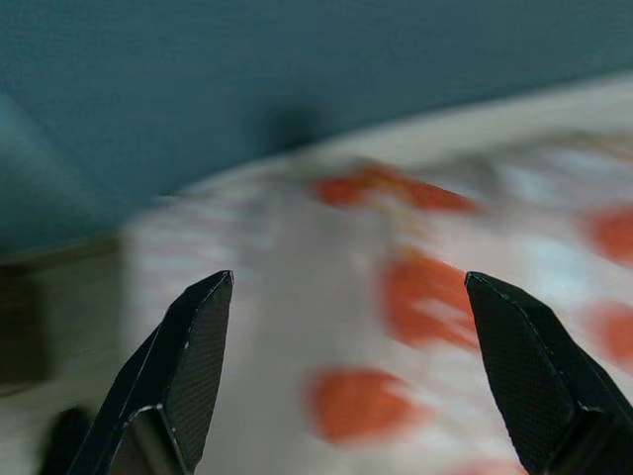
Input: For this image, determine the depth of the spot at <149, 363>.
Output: It's 7.3 cm away.
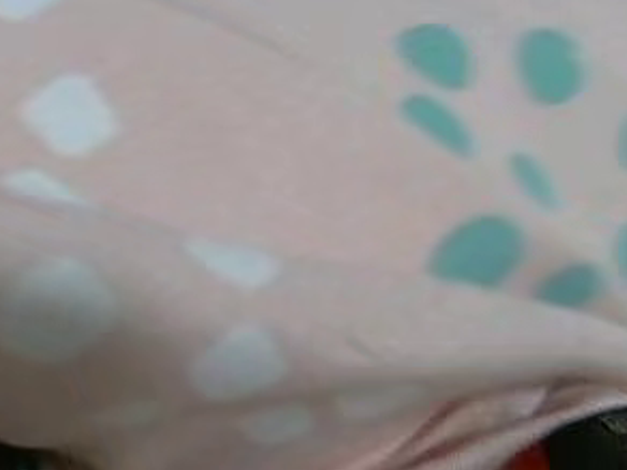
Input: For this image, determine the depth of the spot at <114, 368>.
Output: It's 6.9 cm away.
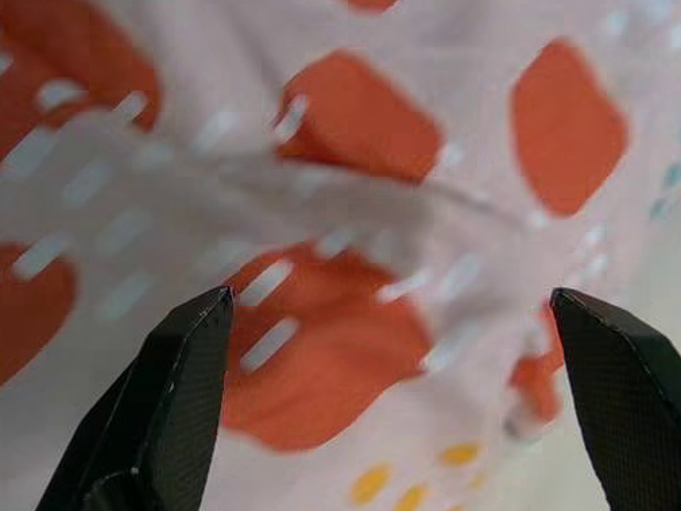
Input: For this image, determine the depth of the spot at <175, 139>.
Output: It's 12.3 cm away.
